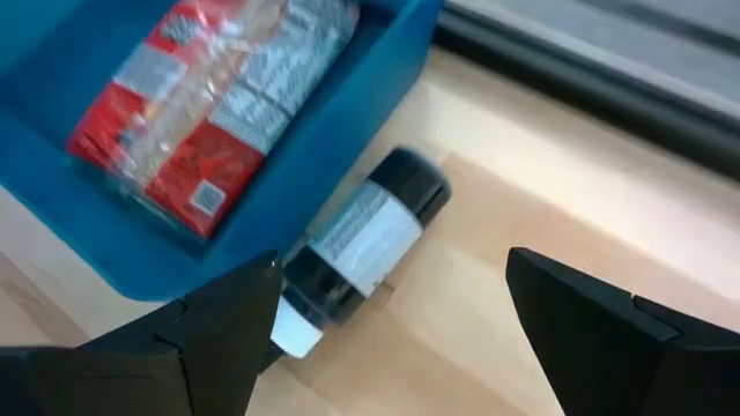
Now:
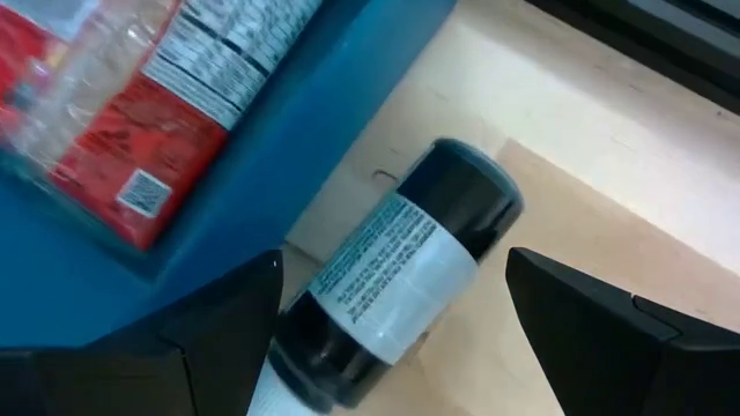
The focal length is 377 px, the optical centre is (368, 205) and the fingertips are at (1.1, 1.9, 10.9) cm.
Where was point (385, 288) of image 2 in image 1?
[356, 236]
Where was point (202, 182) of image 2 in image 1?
[246, 189]
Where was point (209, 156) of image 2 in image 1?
[252, 171]
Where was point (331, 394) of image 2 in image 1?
[325, 312]
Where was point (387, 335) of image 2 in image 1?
[358, 268]
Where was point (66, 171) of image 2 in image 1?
[156, 185]
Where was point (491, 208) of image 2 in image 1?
[428, 190]
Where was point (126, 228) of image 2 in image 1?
[195, 222]
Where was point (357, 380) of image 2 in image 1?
[343, 303]
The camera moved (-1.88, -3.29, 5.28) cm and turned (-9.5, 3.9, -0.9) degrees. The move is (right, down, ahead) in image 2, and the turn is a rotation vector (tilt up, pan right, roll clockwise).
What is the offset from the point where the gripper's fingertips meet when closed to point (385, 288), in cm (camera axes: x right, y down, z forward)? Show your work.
In image 1: (356, 236)
Lens distortion: small
Without the rotation = (356, 236) rotated by (9.5, -3.9, 0.9) degrees = (330, 173)
Shift in y = 173 - 288 = -115 px
Pixels from centre = 173 - 205 = -32 px
Depth = (focal length · move down - pixels from centre · move ahead) / shift = (377 · (-3.29) - (-32) · 5.28) / (-115) = (-1240.33 - (-168.96)) / (-115) = -1071.37 / (-115) = 9.3 cm
Right of the camera = (x - centre x) · depth / focal length = (385 - 368) · 9.3 / 377 = 0.4 cm
Down from the camera = (y - centre y) · depth / focal length = (288 - 205) · 9.3 / 377 = 2.0 cm
Offset = (right, down, depth) - fingertips = (0.4, 2.0, 9.3) - (1.1, 1.9, 10.9) = (-0.7, 0.1, -1.6) cm
Would the fingertips close on that exact spot? yes
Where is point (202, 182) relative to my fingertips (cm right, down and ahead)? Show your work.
In image 1: (246, 189)
Lens distortion: small
Without the rotation = (246, 189) rotated by (9.5, -3.9, 0.9) degrees = (215, 122)
Shift in y = 122 - 182 = -60 px
Pixels from centre = 122 - 205 = -83 px
Depth = (focal length · move down - pixels from centre · move ahead) / shift = (377 · (-3.29) - (-83) · 5.28) / (-60) = (-1240.33 - (-438.24)) / (-60) = -802.09 / (-60) = 13.4 cm
Right of the camera = (x - centre x) · depth / focal length = (202 - 368) · 13.4 / 377 = -5.9 cm
Down from the camera = (y - centre y) · depth / focal length = (182 - 205) · 13.4 / 377 = -0.8 cm
Offset = (right, down, depth) - fingertips = (-5.9, -0.8, 13.4) - (1.1, 1.9, 10.9) = (-7.0, -2.7, 2.5) cm
Would the fingertips close on that exact spot? no
